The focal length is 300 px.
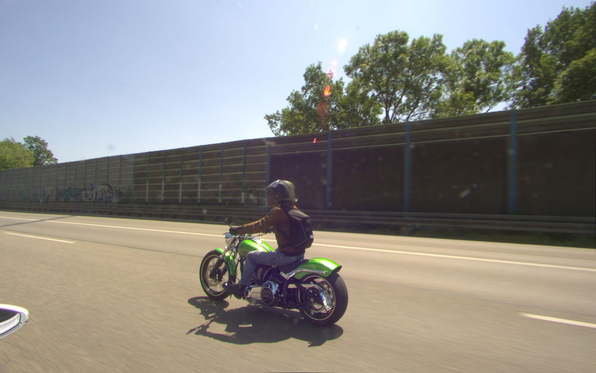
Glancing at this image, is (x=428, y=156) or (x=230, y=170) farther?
(x=230, y=170)

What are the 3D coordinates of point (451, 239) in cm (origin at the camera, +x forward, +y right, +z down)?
(1138, 572, 169)

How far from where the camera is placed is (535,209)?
38.1 ft

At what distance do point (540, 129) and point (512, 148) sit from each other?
3.67 feet

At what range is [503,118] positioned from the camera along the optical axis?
12.3 meters

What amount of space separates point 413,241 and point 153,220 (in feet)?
51.7

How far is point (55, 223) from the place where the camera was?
16718 millimetres

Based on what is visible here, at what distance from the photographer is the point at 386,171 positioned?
14.6 meters

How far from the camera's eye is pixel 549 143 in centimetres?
1149

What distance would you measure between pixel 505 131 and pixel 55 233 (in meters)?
18.6

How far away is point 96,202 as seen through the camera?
28.4 metres

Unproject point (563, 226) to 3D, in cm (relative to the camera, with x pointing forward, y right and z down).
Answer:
(1013, 881, 108)

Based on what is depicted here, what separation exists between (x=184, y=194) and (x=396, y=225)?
1541 cm

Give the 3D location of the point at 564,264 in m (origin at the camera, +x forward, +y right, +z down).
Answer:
(6.95, 6.07, 1.59)

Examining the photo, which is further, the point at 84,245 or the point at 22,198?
the point at 22,198

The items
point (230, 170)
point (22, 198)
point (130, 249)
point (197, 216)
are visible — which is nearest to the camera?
point (130, 249)

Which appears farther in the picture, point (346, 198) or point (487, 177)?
point (346, 198)

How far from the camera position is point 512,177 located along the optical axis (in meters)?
12.1

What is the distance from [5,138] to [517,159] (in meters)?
90.6

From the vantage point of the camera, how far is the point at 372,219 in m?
13.5

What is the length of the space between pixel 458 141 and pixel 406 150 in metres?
2.12

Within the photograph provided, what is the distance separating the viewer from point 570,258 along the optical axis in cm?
771

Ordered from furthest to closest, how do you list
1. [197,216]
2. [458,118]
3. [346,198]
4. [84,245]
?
1. [197,216]
2. [346,198]
3. [458,118]
4. [84,245]
